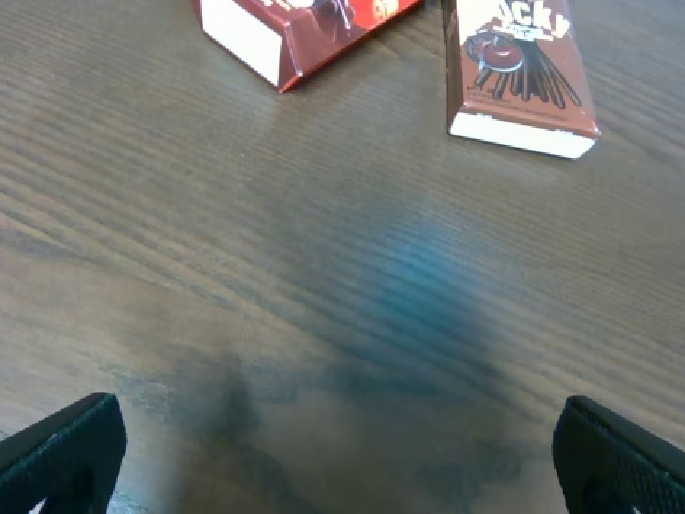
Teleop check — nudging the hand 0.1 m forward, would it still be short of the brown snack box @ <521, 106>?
Yep

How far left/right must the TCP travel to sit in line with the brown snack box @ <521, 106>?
Right 9 cm

